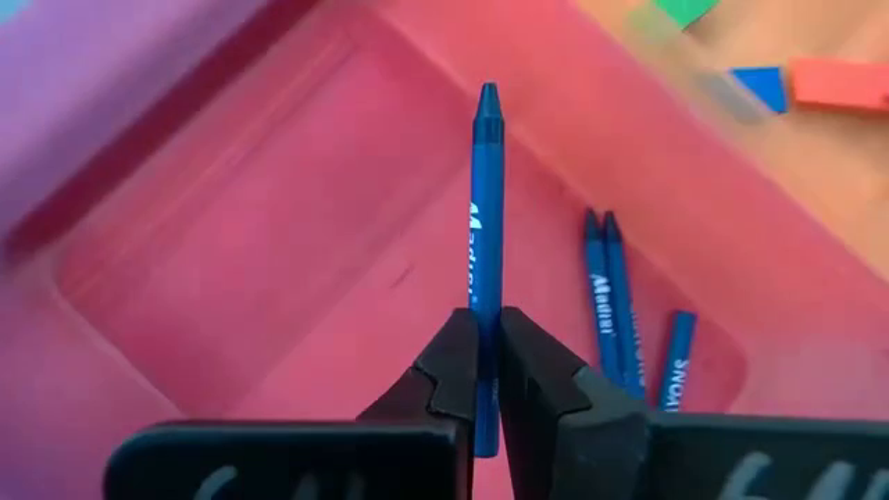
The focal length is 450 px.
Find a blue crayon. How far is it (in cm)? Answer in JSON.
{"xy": [486, 207], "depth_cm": 9.5}
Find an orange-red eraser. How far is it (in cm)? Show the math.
Location: (831, 84)
Edge pixels: (837, 108), (841, 62)
Size in pixels = sqrt((841 - 837)**2 + (108 - 62)**2) = 46 px
Actual size ~ 2.1 cm
Depth = focal length * actual size / size in pixels = 450 * 2.1 / 46 = 20.5 cm
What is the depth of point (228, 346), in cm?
16.8
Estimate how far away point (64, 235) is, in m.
0.167
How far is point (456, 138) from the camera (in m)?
0.183
